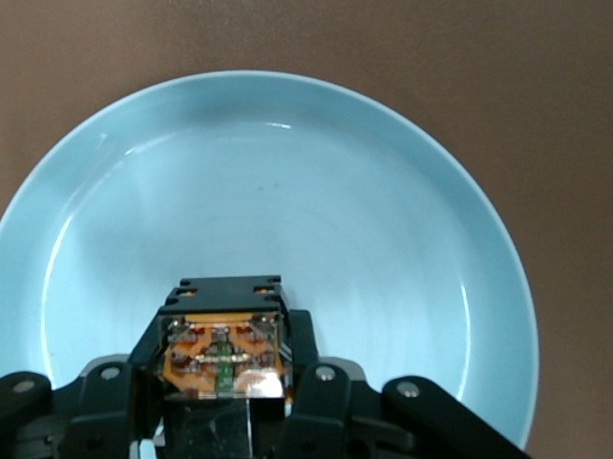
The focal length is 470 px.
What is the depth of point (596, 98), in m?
0.161
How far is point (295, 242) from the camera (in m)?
0.165
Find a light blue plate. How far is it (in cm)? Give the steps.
Position in the image: (223, 174)
Edge pixels: (5, 215), (523, 272)
Size in the image = √((523 - 5)² + (272 - 215)²) = 521 px
True size ≈ 17.0 cm
Distance from the camera = focal length · true size / size in the image = 470 · 17.0 / 521 = 15.3 cm
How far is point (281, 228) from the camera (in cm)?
16.5
